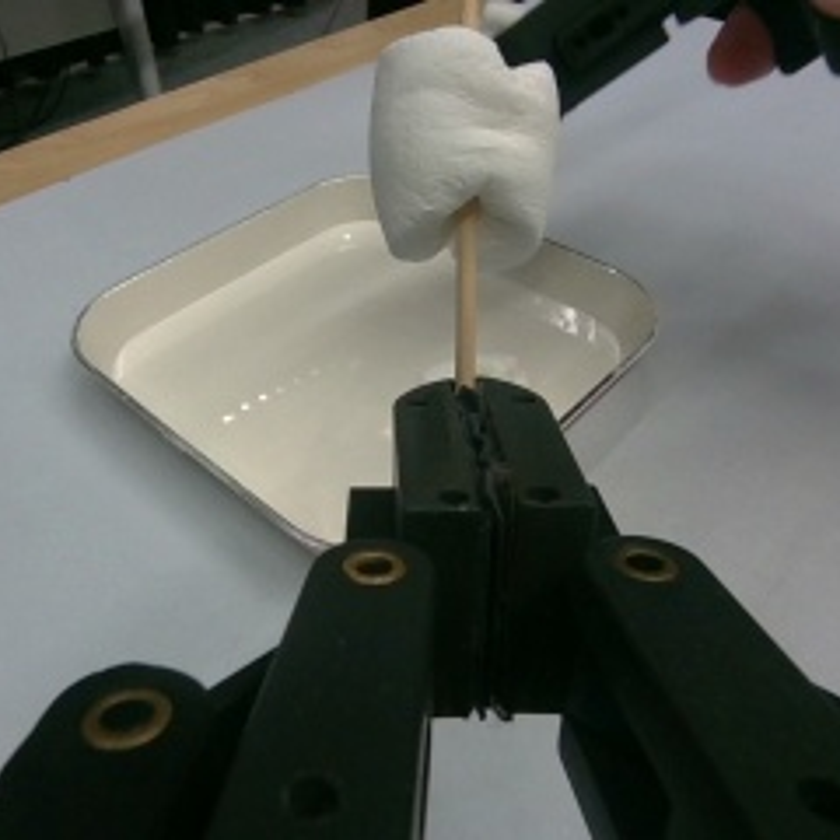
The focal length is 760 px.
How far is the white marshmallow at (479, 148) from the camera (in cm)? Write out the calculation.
Real size ≈ 4.6 cm
Edges: (369, 140), (554, 154)
Size in the image = √((554 - 369)² + (154 - 140)²) = 186 px
Depth = focal length × real size / size in the image = 760 × 4.6 / 186 = 18.8 cm
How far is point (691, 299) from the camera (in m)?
0.281
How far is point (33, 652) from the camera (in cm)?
18.5
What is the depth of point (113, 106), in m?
1.853
